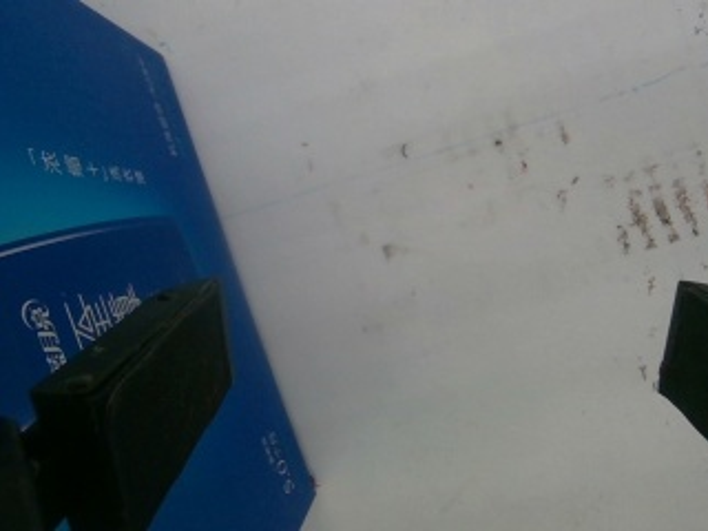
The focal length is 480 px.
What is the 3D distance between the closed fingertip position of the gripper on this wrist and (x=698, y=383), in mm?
55

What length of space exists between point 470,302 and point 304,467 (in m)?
0.13

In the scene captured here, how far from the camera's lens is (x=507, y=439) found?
0.25 meters

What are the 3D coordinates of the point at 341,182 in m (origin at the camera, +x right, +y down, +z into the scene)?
(-0.006, -0.042, 0.247)

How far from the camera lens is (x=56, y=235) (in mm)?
145

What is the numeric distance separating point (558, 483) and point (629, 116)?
0.632 ft

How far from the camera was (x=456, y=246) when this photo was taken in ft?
0.79

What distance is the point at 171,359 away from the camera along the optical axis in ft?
0.24

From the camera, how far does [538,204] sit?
0.761 feet

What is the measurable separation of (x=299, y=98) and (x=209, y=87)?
0.05m

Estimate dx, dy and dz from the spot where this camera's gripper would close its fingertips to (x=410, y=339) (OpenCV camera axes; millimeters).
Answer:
(10, 31, 138)

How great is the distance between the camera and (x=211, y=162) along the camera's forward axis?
257 millimetres

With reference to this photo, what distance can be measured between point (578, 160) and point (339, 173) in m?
0.12

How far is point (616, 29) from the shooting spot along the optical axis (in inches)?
8.59

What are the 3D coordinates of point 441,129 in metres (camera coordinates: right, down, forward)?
(0.044, -0.068, 0.236)

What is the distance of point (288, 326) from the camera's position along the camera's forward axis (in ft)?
0.85

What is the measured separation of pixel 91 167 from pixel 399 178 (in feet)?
0.44

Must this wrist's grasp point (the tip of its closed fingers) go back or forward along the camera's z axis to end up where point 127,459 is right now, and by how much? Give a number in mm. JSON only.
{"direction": "back", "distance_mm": 50}

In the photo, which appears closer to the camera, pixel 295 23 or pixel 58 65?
pixel 58 65

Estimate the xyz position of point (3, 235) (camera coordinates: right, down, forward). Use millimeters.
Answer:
(-87, -7, 128)

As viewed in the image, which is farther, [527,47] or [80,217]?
[527,47]

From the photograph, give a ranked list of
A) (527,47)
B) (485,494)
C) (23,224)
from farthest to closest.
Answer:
(485,494)
(527,47)
(23,224)

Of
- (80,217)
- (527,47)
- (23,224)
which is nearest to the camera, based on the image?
(23,224)

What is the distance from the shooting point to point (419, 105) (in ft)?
0.78

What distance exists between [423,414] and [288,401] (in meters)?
0.07

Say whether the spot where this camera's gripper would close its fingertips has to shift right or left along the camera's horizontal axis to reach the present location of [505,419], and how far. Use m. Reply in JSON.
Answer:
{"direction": "right", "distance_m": 0.061}
